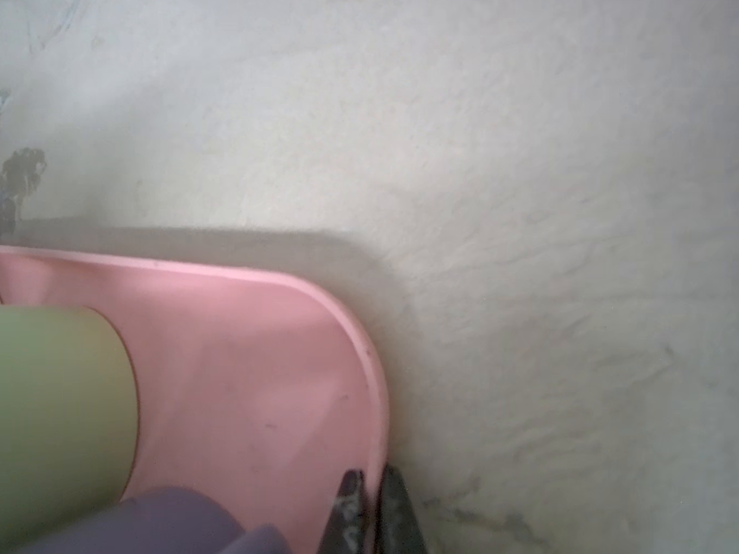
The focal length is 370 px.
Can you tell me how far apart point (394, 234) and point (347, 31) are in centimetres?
6.3

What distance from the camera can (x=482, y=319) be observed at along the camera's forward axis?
92 mm

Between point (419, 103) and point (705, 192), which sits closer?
point (705, 192)

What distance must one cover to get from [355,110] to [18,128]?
0.628 feet

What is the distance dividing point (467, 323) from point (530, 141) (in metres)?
0.045

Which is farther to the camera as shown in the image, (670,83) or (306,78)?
(306,78)

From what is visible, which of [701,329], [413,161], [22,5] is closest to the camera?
[701,329]

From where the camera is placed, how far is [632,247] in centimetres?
8.1

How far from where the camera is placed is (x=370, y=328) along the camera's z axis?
103mm

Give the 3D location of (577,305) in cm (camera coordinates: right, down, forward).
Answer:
(4.8, 0.6, 8.4)

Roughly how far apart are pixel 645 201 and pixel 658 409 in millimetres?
42

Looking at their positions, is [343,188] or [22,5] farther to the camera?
[22,5]

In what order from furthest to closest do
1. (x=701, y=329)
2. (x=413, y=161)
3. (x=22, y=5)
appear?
(x=22, y=5) → (x=413, y=161) → (x=701, y=329)

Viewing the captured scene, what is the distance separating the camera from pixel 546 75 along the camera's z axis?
0.300ft

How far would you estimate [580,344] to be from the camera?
0.274 feet

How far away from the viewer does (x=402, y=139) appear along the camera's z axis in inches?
4.13

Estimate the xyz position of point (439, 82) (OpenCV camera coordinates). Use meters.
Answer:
(0.019, -0.050, 0.102)

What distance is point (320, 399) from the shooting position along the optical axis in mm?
96

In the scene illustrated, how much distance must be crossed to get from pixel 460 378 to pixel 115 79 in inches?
7.12

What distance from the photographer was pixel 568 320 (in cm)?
8.5

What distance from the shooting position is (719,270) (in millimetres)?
75

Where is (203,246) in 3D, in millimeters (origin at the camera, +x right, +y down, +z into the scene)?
(-59, -10, 131)
